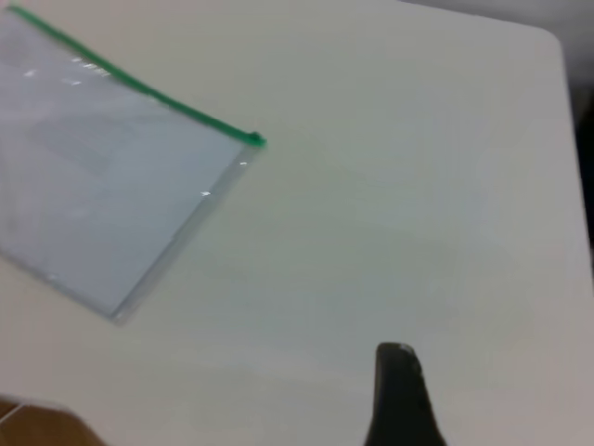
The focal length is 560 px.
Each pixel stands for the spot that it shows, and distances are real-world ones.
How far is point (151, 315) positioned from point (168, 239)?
0.075 meters

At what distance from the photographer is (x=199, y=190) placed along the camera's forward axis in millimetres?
549

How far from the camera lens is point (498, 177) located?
0.592 m

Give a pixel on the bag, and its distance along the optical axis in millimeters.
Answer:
[101,186], 541 millimeters

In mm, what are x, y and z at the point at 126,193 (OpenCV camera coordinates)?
(-157, -32, 539)

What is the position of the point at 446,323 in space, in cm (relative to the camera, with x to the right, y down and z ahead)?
(13.7, 8.5, 50.1)

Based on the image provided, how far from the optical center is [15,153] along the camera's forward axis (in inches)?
21.67

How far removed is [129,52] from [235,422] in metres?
0.420

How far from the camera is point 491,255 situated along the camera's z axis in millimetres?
542

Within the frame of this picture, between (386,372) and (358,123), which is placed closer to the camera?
(386,372)

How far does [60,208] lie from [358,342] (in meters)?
0.297

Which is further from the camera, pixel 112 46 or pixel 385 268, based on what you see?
pixel 112 46

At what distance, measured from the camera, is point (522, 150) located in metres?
0.614

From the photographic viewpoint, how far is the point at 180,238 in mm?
521

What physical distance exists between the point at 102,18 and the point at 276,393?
0.474m

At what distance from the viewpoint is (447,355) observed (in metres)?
0.486

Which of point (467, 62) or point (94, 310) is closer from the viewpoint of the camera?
point (94, 310)

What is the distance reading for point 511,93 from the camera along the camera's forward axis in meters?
0.657
